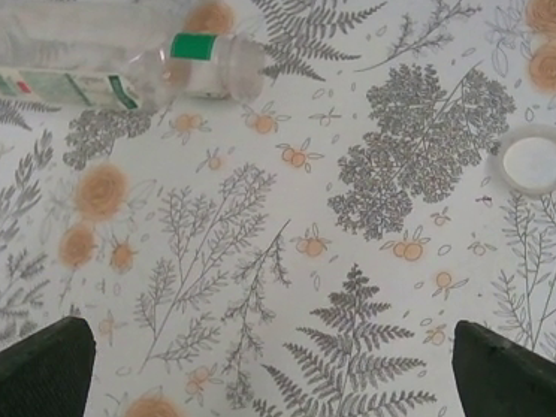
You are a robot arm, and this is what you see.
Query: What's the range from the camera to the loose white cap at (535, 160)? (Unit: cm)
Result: 34.9 centimeters
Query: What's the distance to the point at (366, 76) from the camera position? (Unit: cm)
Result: 39.7 centimeters
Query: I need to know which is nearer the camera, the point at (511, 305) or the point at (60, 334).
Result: the point at (60, 334)
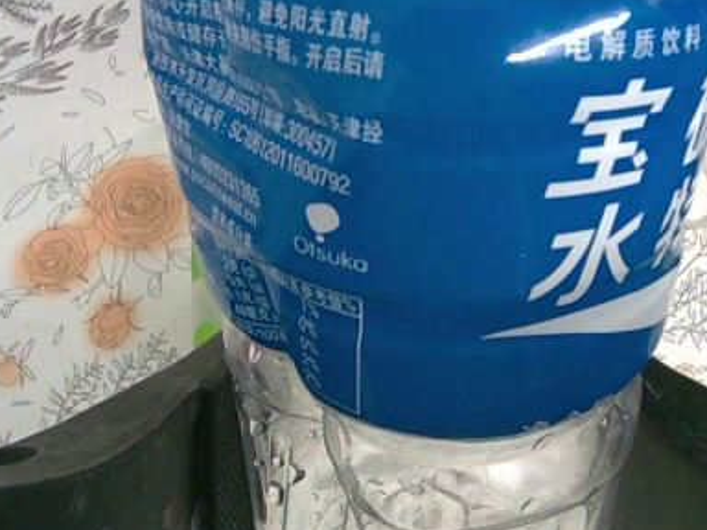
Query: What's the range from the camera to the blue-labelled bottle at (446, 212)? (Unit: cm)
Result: 5.9 centimeters
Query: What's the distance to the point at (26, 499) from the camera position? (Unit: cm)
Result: 5.9 centimeters
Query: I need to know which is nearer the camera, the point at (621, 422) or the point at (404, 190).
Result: the point at (404, 190)
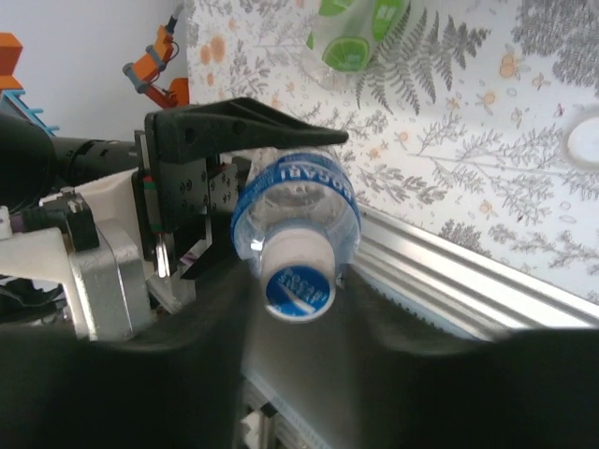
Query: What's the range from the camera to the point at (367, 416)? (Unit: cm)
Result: 8.0 centimeters
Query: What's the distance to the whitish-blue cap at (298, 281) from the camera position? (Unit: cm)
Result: 13.4 centimeters
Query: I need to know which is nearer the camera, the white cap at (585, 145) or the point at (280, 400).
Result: the white cap at (585, 145)
